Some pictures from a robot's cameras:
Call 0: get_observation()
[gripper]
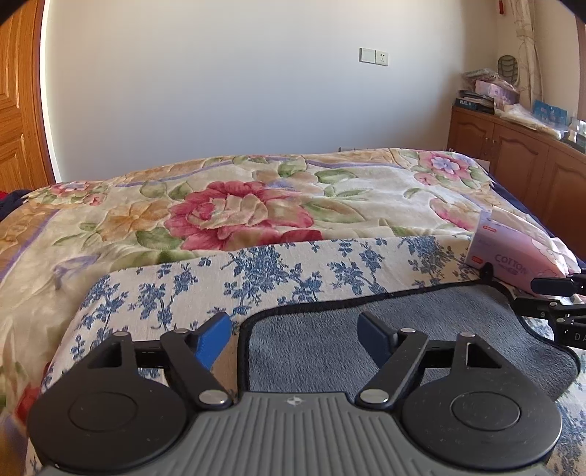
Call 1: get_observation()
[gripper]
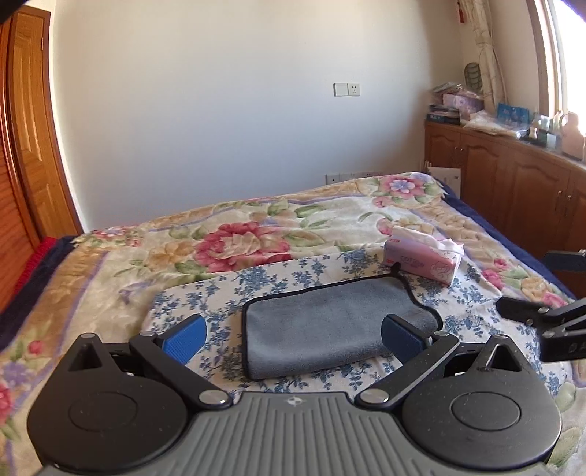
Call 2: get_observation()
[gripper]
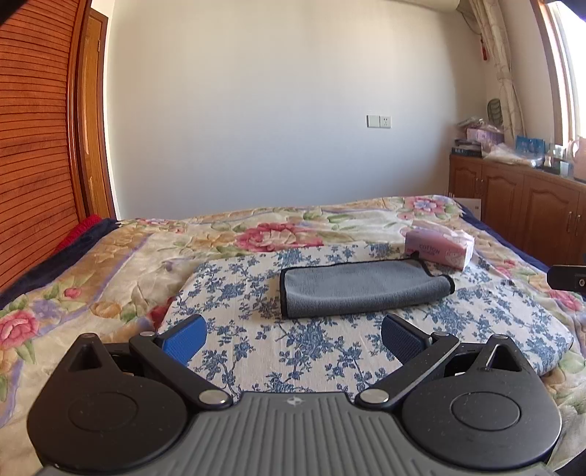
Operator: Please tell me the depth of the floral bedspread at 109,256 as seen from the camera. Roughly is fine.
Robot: 2 ft.
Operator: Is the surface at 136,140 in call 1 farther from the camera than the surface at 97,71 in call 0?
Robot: Yep.
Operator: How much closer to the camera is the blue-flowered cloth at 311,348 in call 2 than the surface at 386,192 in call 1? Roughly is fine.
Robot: 2 ft.
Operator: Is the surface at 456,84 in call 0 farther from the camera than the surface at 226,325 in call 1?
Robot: Yep.
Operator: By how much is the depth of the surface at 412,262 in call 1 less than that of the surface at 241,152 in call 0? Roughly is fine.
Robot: 3 ft.
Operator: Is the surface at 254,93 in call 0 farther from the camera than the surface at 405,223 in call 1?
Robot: Yep.
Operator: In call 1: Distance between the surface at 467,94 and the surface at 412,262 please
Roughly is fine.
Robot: 5 ft.
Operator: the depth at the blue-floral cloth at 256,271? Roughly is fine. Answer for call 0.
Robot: 1 ft.
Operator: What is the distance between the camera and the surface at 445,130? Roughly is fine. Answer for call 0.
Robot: 5 ft.
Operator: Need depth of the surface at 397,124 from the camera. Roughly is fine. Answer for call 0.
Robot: 5 ft.
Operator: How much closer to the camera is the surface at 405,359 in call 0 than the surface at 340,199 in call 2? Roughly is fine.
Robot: 6 ft.
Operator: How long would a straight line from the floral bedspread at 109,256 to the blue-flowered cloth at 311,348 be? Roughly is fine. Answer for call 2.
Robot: 2 ft.
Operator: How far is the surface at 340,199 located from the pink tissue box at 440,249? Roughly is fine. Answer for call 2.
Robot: 4 ft.
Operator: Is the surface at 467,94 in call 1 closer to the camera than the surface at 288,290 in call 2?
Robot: Nope.
